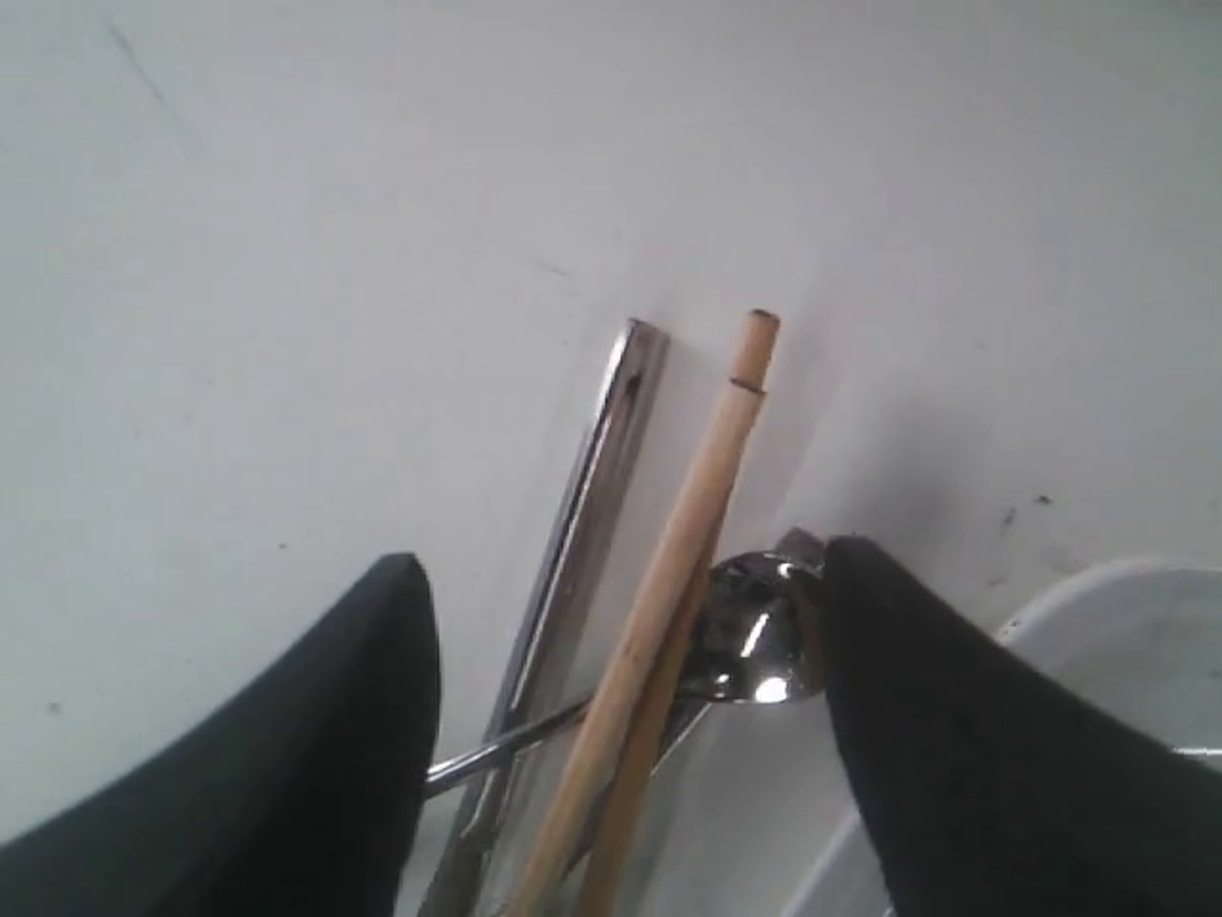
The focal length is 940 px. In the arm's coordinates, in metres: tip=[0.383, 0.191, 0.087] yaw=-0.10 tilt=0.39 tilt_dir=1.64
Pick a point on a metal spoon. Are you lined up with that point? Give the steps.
Metal spoon: at (758, 637)
Spot straight below the gripper: (625, 576)
Error right in the image ~ 0.026 m
Error up in the image ~ -0.009 m
Image right, in the arm's axes = (cos(yaw), sin(yaw)) = (cos(-0.10), sin(-0.10)) = (0.995, -0.100)
Image up, in the arm's axes = (-sin(yaw), cos(yaw)) = (0.100, 0.995)
Move = error right * image right + error up * image up = 0.026 * (0.995, -0.100) + (-0.009) * (0.100, 0.995) = (0.025, -0.012) m
Goal = tip + move = (0.383, 0.191) + (0.025, -0.012) = (0.408, 0.179) m
Length of the move = sqrt(0.025**2 + (-0.012)**2) = 0.028 m
Lined up (within 0.02 m)? 0.028 >= 0.02, so no
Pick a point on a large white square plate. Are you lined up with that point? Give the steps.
Large white square plate: at (1117, 619)
Spot straight below the gripper: (625, 576)
Error right in the image ~ 0.097 m
Error up in the image ~ -0.005 m
Image right, in the arm's axes = (cos(yaw), sin(yaw)) = (cos(-0.10), sin(-0.10)) = (0.995, -0.100)
Image up, in the arm's axes = (-sin(yaw), cos(yaw)) = (0.100, 0.995)
Move = error right * image right + error up * image up = 0.097 * (0.995, -0.100) + (-0.005) * (0.100, 0.995) = (0.096, -0.015) m
Goal = tip + move = (0.383, 0.191) + (0.096, -0.015) = (0.479, 0.176) m
Length of the move = sqrt(0.096**2 + (-0.015)**2) = 0.097 m
Lined up (within 0.02 m)? 0.097 >= 0.02, so no
